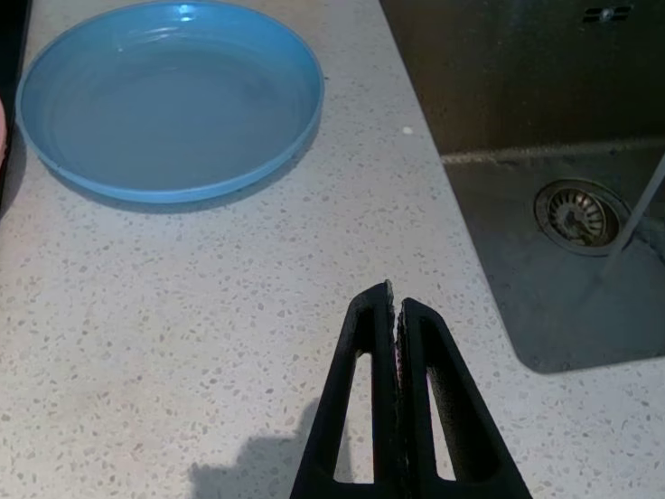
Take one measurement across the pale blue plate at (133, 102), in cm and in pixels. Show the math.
Physical size ≈ 18.9 cm
Edge pixels: (16, 102), (321, 102)
Apparent size = 321 - 16 = 305 px
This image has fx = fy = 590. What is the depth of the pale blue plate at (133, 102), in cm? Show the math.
Depth = focal length · physical size / apparent size = 590 · 18.9 / 305 = 36.6 cm
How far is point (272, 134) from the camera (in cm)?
38.9
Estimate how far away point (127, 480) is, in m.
0.27
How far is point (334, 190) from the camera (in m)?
0.37
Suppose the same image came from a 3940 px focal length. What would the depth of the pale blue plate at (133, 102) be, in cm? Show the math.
Depth = focal length · physical size / apparent size = 3940 · 18.9 / 305 = 244.2 cm
